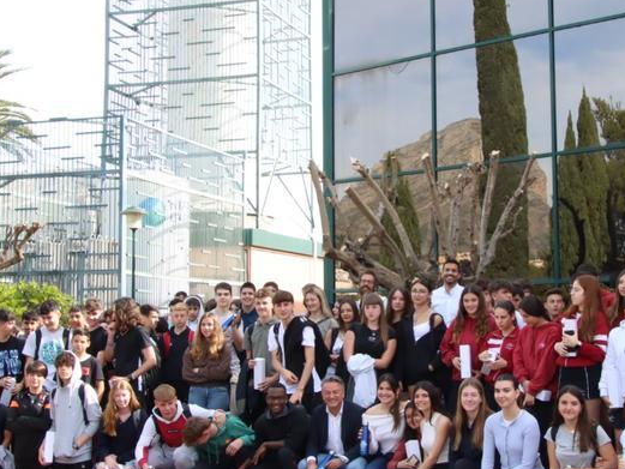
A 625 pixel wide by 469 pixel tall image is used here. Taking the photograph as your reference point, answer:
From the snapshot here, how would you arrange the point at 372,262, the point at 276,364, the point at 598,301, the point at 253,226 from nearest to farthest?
the point at 598,301, the point at 276,364, the point at 372,262, the point at 253,226

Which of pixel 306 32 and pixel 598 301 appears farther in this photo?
pixel 306 32

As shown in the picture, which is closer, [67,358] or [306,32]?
[67,358]

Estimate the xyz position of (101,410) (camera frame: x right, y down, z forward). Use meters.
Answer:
(-2.09, 1.76, 11.37)

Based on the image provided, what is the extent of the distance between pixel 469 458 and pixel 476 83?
32.0 ft

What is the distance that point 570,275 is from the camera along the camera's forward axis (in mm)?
16003

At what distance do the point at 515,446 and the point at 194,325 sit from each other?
4195 mm

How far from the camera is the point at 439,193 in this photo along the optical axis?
56.1ft

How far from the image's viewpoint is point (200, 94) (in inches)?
1919

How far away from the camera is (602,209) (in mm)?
15859

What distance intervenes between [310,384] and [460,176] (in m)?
6.04

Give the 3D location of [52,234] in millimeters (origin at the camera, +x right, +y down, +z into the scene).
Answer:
(-6139, -17, 27003)

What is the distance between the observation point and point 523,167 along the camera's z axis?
16.8m

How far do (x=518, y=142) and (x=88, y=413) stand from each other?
8418mm

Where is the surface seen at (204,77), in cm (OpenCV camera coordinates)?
(-464, -684, 4841)

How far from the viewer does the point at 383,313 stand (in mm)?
10432

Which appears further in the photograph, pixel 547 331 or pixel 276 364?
pixel 276 364

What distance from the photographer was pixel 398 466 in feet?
30.4

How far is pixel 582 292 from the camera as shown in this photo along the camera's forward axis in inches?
347

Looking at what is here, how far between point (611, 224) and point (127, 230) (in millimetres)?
13031

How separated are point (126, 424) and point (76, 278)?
15.8m

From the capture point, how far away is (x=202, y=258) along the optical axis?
3112cm

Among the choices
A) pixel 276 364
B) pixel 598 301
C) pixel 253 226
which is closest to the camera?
pixel 598 301
